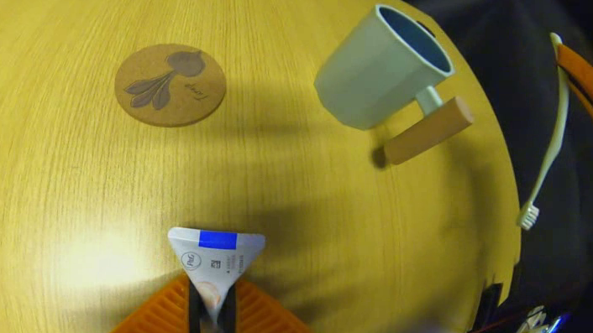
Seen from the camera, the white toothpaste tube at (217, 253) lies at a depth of 12.4 cm.
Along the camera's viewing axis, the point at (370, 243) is 21.0 cm out.
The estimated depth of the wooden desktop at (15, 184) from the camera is 10.3 cm.
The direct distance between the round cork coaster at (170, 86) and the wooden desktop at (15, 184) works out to 14.3 cm.
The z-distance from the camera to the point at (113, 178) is 14.0 cm.
